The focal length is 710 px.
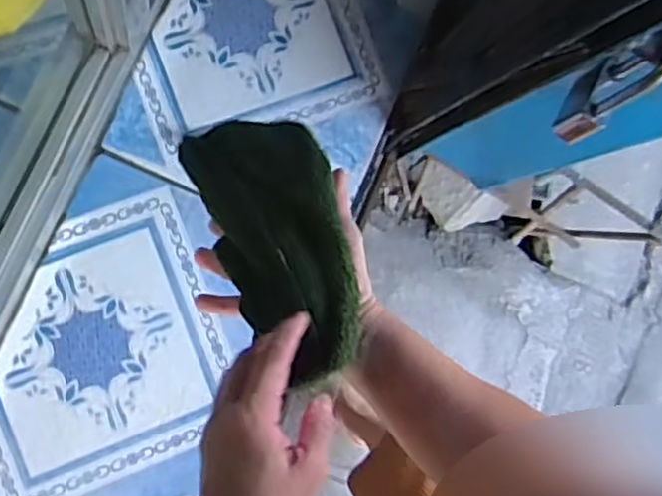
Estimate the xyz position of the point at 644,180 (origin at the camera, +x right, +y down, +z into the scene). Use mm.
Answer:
(634, -138, 1488)

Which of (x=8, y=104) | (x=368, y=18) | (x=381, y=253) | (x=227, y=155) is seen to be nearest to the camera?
(x=227, y=155)

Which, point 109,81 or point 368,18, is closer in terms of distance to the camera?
point 109,81

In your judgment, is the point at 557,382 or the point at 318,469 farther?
the point at 557,382

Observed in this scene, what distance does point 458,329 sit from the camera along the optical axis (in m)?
1.333

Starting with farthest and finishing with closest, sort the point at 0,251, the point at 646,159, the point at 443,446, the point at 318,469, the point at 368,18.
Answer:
1. the point at 646,159
2. the point at 368,18
3. the point at 0,251
4. the point at 443,446
5. the point at 318,469

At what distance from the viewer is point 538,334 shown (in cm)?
139.1

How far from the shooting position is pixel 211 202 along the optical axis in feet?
1.735

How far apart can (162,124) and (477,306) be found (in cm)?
78.9

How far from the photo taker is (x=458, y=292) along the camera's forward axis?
1.353 meters

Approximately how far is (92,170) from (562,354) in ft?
3.246

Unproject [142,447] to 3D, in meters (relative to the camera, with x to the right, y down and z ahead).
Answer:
(-0.201, 0.213, 0.741)

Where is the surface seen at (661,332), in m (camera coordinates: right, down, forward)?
(0.646, 0.167, 1.439)

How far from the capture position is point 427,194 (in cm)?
134.3

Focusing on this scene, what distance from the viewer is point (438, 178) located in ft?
4.317

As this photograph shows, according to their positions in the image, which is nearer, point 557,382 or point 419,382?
point 419,382

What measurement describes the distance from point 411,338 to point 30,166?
0.416 metres

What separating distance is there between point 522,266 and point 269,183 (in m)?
0.982

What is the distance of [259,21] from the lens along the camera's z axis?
809 mm

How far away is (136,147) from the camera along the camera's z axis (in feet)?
2.499

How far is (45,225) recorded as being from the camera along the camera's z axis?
702 mm

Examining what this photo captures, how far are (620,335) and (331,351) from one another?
1.095m

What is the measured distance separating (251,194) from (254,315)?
8.9 centimetres
